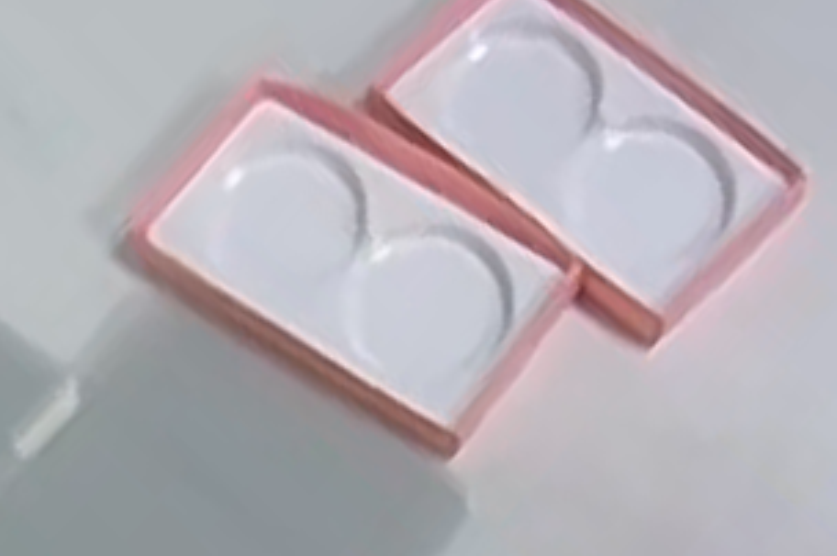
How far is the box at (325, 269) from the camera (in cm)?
74.5
